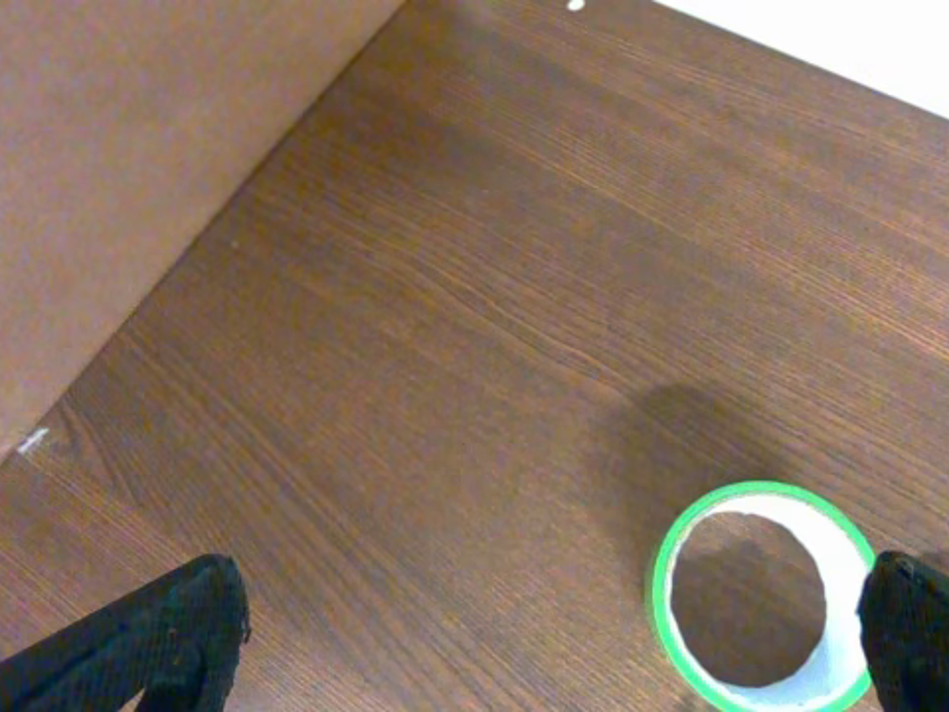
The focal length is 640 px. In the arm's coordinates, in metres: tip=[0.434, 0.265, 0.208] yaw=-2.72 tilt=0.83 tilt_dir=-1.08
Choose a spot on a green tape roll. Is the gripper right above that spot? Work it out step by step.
Green tape roll: at (829, 681)
Going straight down, the gripper lands at: (587, 599)
Gap right in the picture ≈ 0.095 m
Gap up in the picture ≈ -0.030 m
Picture right, in the arm's axes = (cos(yaw), sin(yaw)) = (cos(-2.72), sin(-2.72)) = (-0.912, -0.409)
Picture up, in the arm's axes = (-sin(yaw), cos(yaw)) = (0.409, -0.912)
Move = gap right · picture right + gap up · picture up = 0.095 · (-0.912, -0.409) + (-0.030) · (0.409, -0.912) = (-0.099, -0.011) m
Goal = tip + move = (0.434, 0.265) + (-0.099, -0.011) = (0.335, 0.254) m
Length of the move = √((-0.099)² + (-0.011)²) = 0.100 m
Lined up (within 0.02 m)? 0.100 ≥ 0.02, so no
